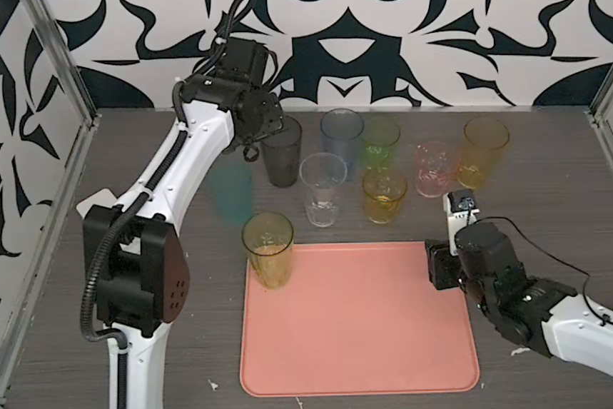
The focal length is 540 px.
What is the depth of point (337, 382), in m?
0.853
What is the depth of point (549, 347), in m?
0.613
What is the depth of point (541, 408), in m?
0.835
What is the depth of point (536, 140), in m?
1.256
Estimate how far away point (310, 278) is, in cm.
102.2
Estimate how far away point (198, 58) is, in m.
1.173
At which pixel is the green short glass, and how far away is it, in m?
(380, 134), 1.077 m
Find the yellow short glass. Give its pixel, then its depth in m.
(384, 188), 1.052 m
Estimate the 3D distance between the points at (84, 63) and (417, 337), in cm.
89.7
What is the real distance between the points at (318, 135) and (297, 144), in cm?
4.3
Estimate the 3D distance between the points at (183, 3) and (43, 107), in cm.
36.0
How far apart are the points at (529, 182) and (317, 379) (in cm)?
60.0
